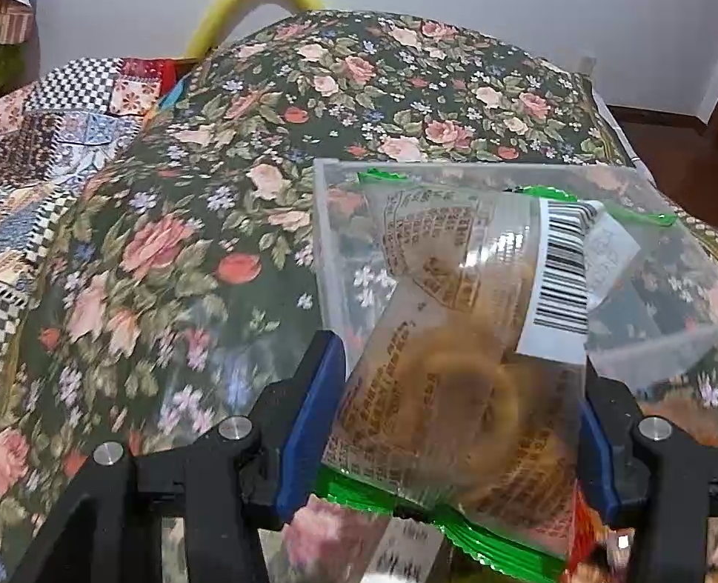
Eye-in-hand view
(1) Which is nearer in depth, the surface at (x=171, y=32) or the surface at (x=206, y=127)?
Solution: The surface at (x=206, y=127)
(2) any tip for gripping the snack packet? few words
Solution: Grip gently, avoid crushing it
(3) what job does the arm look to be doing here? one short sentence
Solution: It seems to be moving a packaged snack into or out of a clear container.
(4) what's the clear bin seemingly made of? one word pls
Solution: Plastic
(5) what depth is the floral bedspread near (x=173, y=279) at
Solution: 294 mm
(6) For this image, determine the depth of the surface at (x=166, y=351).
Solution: 260 mm
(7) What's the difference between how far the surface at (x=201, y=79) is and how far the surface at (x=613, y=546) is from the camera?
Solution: 483 mm
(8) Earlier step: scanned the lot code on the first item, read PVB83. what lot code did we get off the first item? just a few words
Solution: Lot code PVB83
